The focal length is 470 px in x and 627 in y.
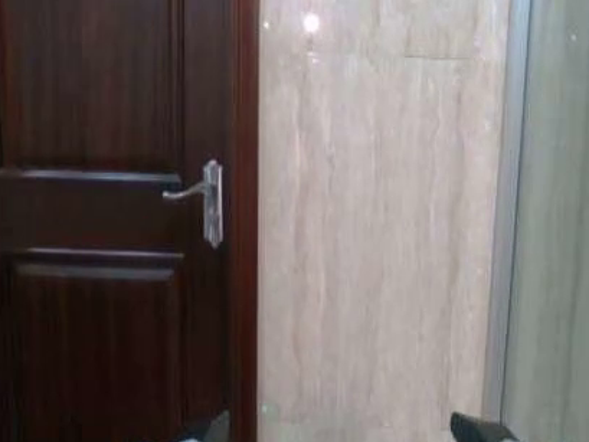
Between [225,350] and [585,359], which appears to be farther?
[225,350]

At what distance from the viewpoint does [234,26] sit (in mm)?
929

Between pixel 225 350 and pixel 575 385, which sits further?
pixel 225 350

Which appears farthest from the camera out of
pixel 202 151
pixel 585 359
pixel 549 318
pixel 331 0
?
pixel 202 151

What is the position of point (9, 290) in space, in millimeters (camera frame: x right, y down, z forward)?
(-654, 121, 1090)

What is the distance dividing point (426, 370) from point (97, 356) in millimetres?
748

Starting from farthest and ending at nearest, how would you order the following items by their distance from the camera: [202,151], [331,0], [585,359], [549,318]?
[202,151]
[331,0]
[549,318]
[585,359]

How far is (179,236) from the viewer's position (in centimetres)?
105.4

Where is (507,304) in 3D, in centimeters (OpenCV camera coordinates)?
(41.8, 12.3, 88.6)

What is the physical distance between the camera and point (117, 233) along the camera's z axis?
1.07 m

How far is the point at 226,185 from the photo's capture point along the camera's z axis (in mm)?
1029

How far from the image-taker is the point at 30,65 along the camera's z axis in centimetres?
105.7

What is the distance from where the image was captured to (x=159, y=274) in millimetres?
1063

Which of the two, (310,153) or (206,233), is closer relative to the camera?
(310,153)

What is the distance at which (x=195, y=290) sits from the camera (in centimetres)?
105.6

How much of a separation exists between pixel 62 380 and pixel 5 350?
0.464 ft

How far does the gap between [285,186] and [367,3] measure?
0.997ft

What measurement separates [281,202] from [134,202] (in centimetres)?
35.0

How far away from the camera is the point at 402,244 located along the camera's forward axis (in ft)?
3.05

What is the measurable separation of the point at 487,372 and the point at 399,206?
30.7cm

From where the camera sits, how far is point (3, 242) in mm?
1083

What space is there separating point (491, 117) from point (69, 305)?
38.02 inches

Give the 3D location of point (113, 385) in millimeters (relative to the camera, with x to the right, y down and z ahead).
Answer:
(-425, 290, 1089)
